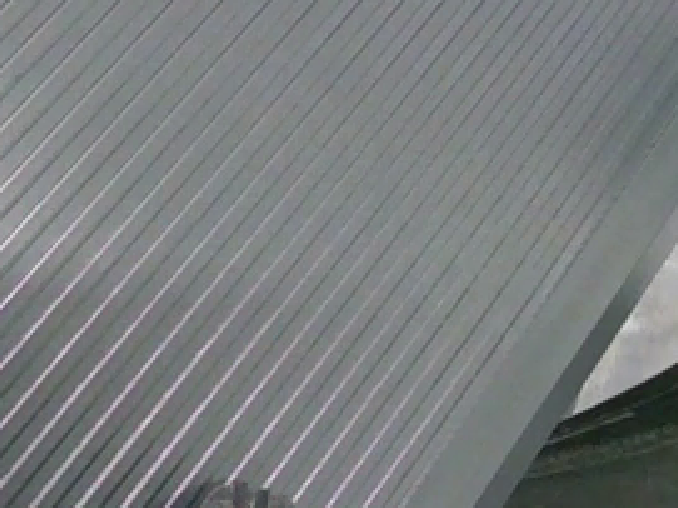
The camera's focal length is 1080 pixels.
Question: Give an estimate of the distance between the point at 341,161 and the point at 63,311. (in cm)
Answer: 4.7 centimeters

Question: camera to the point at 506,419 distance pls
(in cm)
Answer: 17.2 centimeters

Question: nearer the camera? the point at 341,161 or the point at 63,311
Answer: The point at 63,311

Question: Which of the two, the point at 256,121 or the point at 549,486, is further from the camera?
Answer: The point at 549,486

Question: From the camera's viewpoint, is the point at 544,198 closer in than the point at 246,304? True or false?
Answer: False

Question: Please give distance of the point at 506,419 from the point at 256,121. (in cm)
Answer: 6.2 centimeters

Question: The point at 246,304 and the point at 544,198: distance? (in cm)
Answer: 5.6 centimeters

